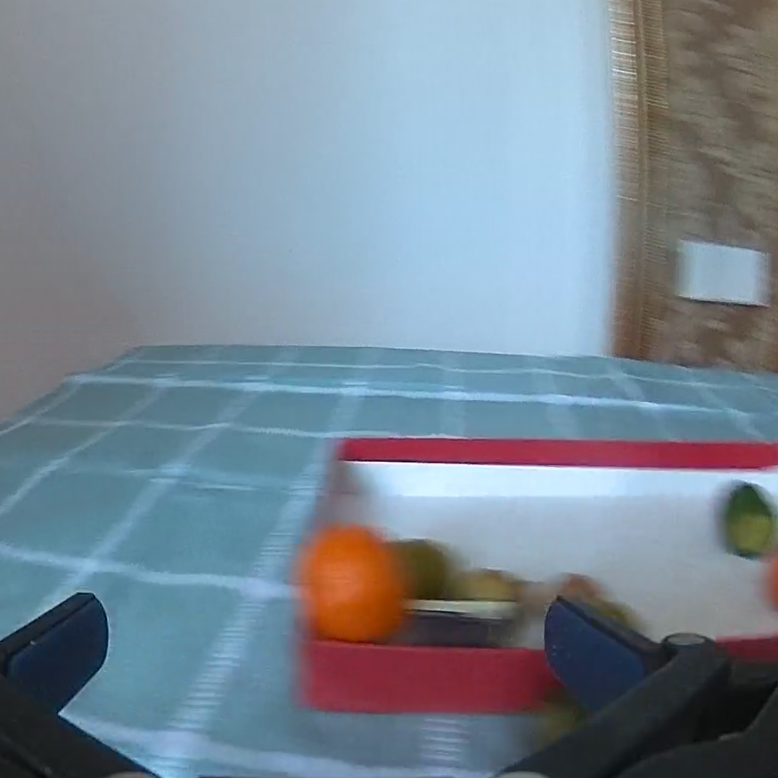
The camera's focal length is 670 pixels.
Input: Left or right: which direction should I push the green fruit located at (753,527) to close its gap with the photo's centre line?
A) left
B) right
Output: A
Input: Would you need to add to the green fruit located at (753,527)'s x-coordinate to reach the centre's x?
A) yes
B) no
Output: B
